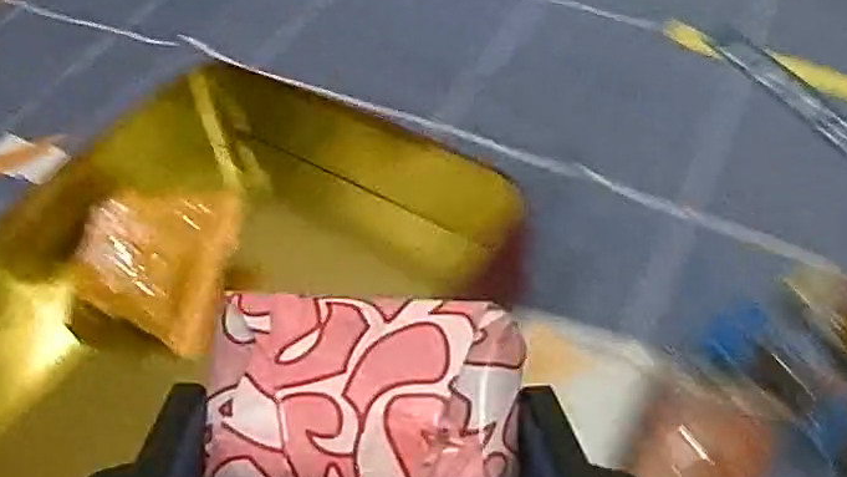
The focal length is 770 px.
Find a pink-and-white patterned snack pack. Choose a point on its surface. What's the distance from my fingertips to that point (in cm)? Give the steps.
Where the fingertips would meet: pixel (365, 408), depth ≈ 12.9 cm
Pink-and-white patterned snack pack: pixel (327, 396), depth ≈ 11.6 cm
Ahead = object depth - fingertip depth = 11.6 - 12.9 = -1.3 cm
Right of the fingertips ≈ -0.6 cm
Down from the fingertips ≈ -0.6 cm
Distance = √(ahead² + right² + down²) = √((-1.3)² + (-0.6)² + (-0.6)²) = 1.6 cm
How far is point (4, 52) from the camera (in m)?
0.509
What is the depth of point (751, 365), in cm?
23.4
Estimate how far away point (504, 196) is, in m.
0.269
